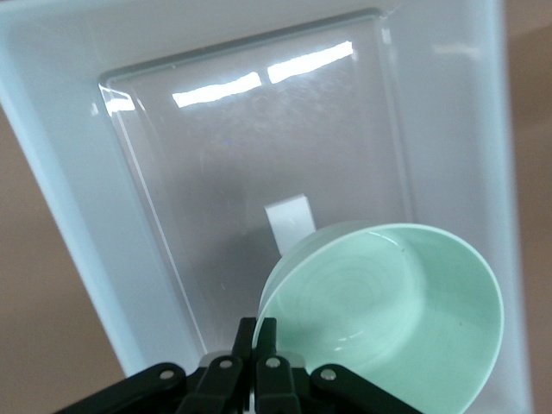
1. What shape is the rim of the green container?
Round
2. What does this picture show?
It shows a black gripper at the rim of a light green bowl or cup, over a whitish plastic bin with a small white block in it.
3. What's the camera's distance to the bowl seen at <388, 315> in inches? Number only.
8.1
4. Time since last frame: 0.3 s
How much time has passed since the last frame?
0.3 s have passed since the last frame.
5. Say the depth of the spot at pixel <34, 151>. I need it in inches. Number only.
6.0
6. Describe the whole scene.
A pale, shiny plastic bin sits on a brown surface, with light reflecting off its bottom. A mint green bowl or cup is inside the view near a small white block. Black gripper fingers reach in from the bottom edge, next to the green container.
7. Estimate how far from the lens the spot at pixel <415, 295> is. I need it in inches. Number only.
8.0
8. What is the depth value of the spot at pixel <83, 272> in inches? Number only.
6.6
